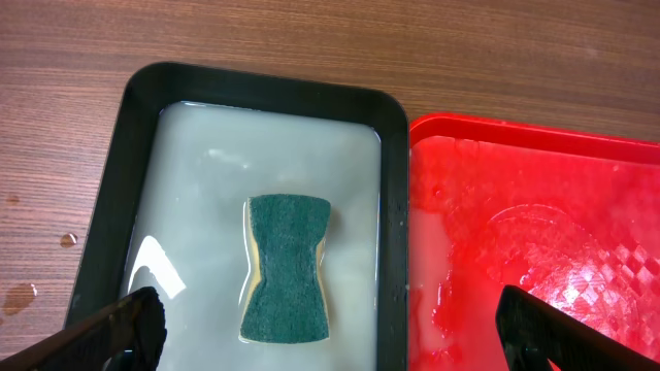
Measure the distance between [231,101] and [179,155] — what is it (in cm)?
5.5

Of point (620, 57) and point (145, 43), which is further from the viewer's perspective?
point (620, 57)

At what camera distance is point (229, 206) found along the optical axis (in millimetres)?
238

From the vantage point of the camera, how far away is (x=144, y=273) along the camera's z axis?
219 millimetres

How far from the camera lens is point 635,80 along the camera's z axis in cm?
32.9

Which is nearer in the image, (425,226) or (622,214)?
(425,226)

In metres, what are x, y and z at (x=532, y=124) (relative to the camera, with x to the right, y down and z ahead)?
(0.181, -0.056, 0.298)

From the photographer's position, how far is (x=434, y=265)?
249mm

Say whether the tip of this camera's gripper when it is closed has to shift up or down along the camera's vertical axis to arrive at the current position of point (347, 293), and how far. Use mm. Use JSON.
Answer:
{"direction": "down", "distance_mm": 41}

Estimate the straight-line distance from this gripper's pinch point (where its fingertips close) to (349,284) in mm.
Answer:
146

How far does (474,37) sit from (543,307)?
30.5cm

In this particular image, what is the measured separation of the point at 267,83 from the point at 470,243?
193mm

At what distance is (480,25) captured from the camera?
32.0cm

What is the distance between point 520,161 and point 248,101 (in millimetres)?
229

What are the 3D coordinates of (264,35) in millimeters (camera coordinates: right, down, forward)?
(-56, -128, 284)

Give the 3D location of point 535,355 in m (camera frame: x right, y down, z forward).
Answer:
(0.049, 0.041, 0.080)

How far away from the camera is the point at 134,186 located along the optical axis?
223mm

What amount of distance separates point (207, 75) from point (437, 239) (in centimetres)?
20.5

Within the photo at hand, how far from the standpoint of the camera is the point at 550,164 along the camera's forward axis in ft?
0.938

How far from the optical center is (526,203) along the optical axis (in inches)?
10.75

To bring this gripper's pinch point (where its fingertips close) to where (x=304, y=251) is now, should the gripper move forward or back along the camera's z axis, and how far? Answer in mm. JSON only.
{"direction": "forward", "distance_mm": 114}

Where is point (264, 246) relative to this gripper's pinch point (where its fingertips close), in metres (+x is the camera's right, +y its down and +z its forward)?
(-0.040, 0.003, 0.111)

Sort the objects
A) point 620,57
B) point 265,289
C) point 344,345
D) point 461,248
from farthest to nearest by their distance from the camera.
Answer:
point 620,57 > point 461,248 > point 344,345 > point 265,289

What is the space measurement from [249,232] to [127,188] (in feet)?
0.273

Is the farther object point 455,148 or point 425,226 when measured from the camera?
point 455,148

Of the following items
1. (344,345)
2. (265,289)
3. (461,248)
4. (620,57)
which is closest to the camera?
(265,289)

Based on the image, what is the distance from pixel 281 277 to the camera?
0.664ft
